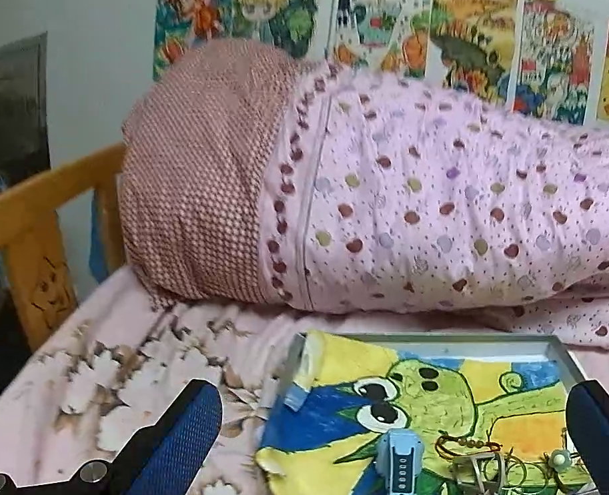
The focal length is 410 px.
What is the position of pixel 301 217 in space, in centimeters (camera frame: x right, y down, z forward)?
(-0.4, -3.7, 51.1)

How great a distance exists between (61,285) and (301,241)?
1.226 feet

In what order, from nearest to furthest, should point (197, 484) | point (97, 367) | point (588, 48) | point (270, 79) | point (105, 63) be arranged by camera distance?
point (197, 484) → point (97, 367) → point (270, 79) → point (588, 48) → point (105, 63)

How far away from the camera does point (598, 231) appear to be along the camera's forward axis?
0.398 meters

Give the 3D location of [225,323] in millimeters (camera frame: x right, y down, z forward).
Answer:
(-115, 105, 571)

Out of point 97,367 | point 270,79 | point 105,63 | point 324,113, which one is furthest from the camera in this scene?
point 105,63

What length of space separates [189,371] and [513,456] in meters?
0.385

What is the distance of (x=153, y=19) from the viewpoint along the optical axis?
106.3 cm

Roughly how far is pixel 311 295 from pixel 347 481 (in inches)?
10.04

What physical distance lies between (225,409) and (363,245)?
25.3 centimetres

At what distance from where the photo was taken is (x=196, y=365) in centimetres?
49.2

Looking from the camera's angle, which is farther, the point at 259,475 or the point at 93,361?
the point at 93,361

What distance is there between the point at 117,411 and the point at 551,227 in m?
0.549

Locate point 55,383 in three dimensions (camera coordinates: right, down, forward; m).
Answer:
(-0.302, 0.149, 0.399)

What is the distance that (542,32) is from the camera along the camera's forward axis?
0.952 meters

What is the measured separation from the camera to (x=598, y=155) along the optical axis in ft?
1.653

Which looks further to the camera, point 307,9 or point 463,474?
point 307,9

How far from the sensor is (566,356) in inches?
16.91

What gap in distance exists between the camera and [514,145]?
516mm

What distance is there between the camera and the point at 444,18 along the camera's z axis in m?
0.986

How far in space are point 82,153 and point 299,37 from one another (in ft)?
2.667

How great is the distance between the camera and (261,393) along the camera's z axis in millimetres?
454
